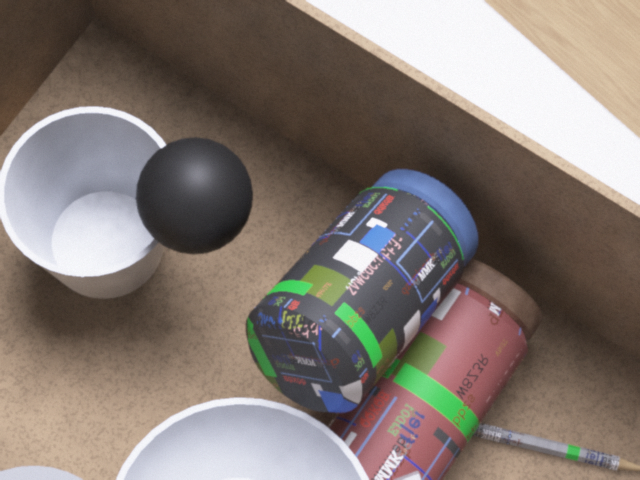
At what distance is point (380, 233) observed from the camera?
803 millimetres

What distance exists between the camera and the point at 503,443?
2.941 feet

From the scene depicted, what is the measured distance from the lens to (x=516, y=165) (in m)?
0.79

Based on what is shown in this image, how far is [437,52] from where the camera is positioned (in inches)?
38.31

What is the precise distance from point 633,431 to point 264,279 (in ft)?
0.70

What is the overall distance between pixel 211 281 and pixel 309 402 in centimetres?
14.3

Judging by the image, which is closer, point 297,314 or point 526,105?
point 297,314

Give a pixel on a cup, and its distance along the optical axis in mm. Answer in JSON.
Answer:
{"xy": [82, 200], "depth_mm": 933}

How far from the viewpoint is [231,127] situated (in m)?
0.95

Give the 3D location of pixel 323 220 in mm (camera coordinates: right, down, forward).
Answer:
(2, -11, 936)

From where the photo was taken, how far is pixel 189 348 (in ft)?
2.99

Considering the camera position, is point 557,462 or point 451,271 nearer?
point 451,271

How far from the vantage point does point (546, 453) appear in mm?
895

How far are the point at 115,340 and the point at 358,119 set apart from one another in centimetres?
17.9

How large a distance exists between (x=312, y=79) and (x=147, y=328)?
167 mm

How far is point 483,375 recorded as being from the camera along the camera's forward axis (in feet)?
2.77

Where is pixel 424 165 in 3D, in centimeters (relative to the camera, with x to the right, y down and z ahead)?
(5.3, -3.8, 86.3)

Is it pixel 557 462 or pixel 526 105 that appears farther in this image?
pixel 526 105
